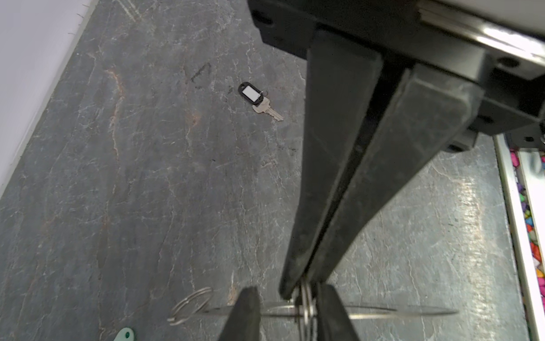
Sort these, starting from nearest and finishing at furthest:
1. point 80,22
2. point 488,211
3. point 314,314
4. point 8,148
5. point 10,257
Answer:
1. point 314,314
2. point 488,211
3. point 10,257
4. point 8,148
5. point 80,22

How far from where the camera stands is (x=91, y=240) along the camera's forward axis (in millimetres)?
435

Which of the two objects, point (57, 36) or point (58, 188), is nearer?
point (58, 188)

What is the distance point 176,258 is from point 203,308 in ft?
0.220

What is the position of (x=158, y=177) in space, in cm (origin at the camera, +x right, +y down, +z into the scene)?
(-16.4, 0.7, 44.4)

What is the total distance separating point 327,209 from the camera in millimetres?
91

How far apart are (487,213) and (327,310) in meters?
0.330

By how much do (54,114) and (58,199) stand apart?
165 mm

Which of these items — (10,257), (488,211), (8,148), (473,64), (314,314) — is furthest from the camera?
(8,148)

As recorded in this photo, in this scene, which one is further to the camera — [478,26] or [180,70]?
[180,70]

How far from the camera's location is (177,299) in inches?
14.99

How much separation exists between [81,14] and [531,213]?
839mm

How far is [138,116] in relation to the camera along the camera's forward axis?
492 millimetres

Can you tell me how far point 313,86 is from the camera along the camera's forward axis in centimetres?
8.2

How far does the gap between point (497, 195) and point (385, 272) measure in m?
0.150

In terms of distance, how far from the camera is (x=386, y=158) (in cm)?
8.2

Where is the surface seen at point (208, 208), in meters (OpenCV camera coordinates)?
(-0.084, 0.045, 0.410)

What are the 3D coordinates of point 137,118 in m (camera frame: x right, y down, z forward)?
(-0.221, -0.082, 0.492)

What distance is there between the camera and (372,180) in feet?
0.277

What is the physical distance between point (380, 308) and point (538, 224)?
0.189m

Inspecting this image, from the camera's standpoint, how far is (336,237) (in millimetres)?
93

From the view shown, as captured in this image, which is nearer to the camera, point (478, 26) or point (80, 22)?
point (478, 26)

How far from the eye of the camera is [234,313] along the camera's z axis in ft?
0.281
